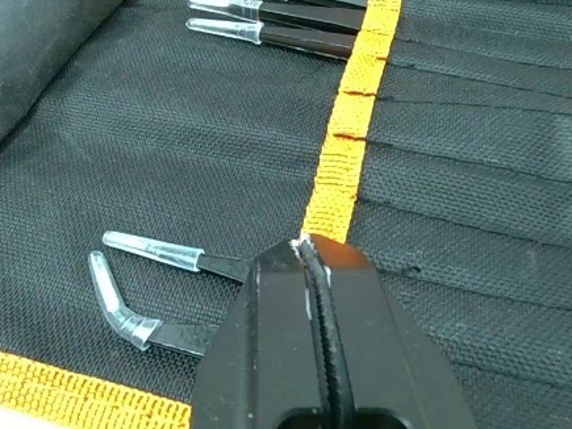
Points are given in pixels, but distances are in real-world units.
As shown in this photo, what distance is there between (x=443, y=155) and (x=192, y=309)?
0.224ft

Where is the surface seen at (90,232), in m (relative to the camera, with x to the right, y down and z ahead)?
(-0.044, 0.004, 0.114)

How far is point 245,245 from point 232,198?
0.015 metres

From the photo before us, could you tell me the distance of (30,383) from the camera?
0.093 m

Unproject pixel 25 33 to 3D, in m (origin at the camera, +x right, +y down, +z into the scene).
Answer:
(-0.073, -0.051, 0.141)

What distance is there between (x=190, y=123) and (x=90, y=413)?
75mm

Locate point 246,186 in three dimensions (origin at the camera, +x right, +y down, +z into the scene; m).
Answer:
(-0.010, -0.007, 0.127)

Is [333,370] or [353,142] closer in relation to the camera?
[333,370]

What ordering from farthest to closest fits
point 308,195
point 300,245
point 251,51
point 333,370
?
point 251,51 → point 308,195 → point 300,245 → point 333,370

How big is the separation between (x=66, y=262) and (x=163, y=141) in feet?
0.135

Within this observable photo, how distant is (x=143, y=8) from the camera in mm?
173

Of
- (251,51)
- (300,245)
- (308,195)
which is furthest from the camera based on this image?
(251,51)

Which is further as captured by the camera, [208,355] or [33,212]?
[33,212]

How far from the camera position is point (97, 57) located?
0.154 meters

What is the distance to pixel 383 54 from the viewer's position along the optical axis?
0.150 m

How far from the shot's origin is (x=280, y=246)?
0.095m

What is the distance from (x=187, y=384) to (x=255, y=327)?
36mm

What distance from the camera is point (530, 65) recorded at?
150 mm

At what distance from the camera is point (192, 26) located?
0.164 metres

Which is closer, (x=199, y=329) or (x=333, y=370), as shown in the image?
(x=333, y=370)

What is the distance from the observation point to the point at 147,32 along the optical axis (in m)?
0.163

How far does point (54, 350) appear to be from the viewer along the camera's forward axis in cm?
9.8
